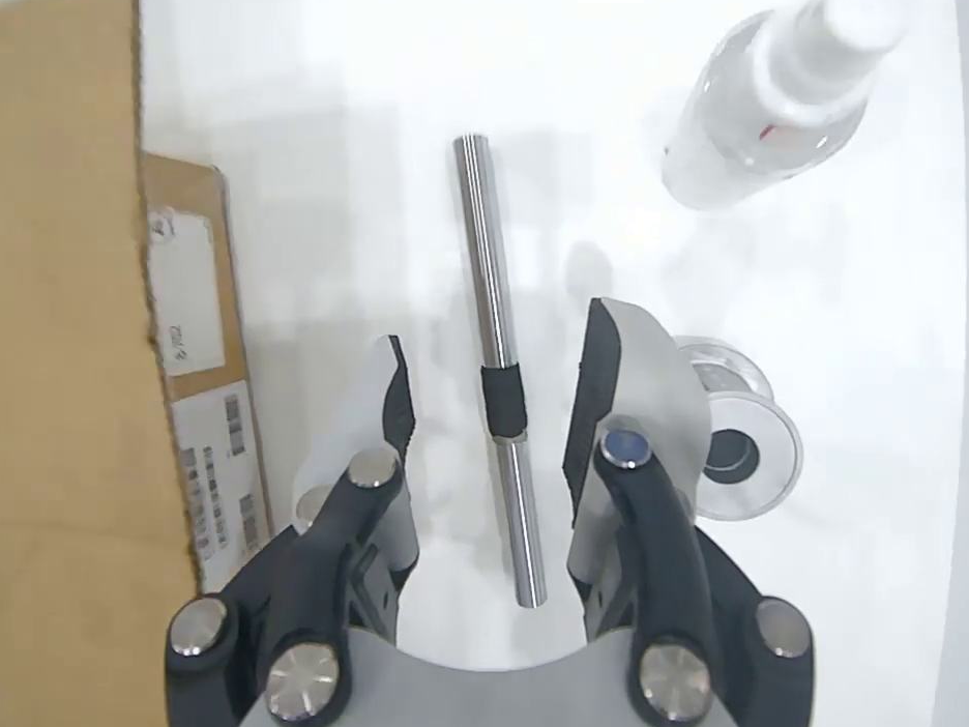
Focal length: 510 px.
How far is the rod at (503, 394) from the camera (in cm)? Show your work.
Actual size ≈ 22.3 cm
Opposite edges: (471, 133), (530, 607)
Size in pixels = √((530 − 471)² + (607 − 133)²) = 478 px
Distance from the camera = focal length × actual size / size in pixels = 510 × 22.3 / 478 = 23.8 cm
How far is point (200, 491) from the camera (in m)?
0.224
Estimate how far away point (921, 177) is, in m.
0.195
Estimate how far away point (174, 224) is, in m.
0.217
